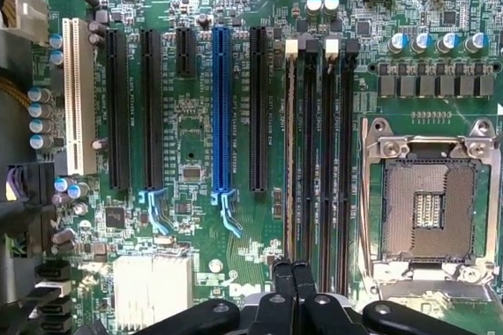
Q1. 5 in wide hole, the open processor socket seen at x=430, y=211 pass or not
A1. Yes.

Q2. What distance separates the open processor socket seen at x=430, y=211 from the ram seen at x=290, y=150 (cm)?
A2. About 8.6 cm.

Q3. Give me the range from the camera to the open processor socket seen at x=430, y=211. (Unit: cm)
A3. About 19.5 cm.

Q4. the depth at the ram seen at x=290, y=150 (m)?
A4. About 0.195 m.

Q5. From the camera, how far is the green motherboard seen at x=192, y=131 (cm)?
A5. About 20.1 cm.

